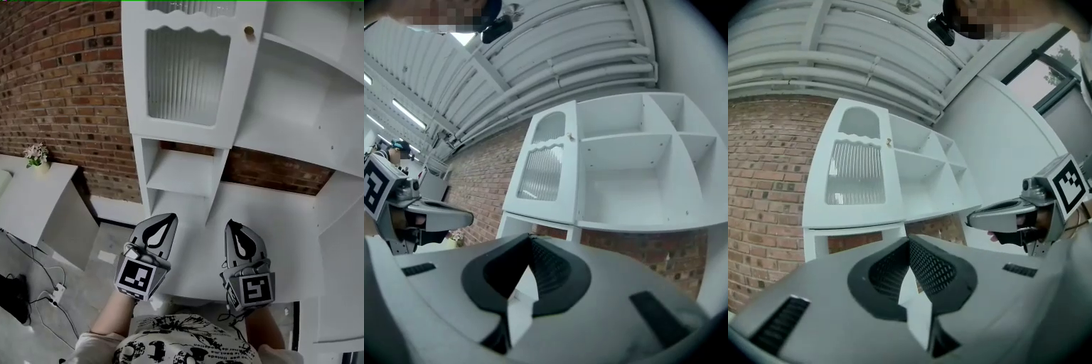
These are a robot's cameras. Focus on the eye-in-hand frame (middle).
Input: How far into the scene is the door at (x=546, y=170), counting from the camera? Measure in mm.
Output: It's about 441 millimeters away.
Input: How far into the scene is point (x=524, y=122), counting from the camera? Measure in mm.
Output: It's about 1369 millimeters away.
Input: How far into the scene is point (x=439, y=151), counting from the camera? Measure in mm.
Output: It's about 2600 millimeters away.
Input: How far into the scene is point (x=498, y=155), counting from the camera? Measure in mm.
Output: It's about 1261 millimeters away.
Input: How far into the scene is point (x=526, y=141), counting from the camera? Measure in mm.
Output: It's about 568 millimeters away.
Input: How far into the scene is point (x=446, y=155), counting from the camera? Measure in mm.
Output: It's about 2714 millimeters away.
